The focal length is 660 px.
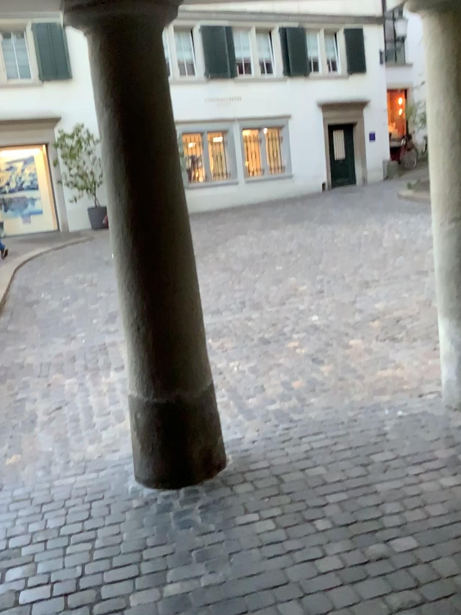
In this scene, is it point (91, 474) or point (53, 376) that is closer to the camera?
point (91, 474)

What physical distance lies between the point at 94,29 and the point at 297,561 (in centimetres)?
224

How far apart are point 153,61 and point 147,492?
189 cm

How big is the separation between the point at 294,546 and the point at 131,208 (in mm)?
1532

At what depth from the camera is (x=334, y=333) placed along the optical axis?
16.2ft

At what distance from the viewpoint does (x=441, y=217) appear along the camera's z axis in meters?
3.47

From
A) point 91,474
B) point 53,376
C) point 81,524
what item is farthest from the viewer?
point 53,376

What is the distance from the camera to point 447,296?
11.5 ft

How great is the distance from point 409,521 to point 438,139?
191 cm

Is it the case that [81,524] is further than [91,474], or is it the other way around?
[91,474]

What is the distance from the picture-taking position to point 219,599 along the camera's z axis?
2.20 metres

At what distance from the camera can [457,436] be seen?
315 cm

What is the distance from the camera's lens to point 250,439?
3.42 m

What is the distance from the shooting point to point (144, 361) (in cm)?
301

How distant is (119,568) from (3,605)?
40cm

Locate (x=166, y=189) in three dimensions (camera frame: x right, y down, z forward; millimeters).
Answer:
(-281, -515, 2870)

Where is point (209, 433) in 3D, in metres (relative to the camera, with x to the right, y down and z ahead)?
(-0.10, 0.59, 3.14)

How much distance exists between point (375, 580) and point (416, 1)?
103 inches

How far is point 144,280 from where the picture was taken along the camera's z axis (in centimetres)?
293

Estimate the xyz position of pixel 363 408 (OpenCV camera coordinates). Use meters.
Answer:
(0.73, 0.55, 3.65)

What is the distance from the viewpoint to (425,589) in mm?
2118

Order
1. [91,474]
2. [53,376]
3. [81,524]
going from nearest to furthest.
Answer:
[81,524] → [91,474] → [53,376]
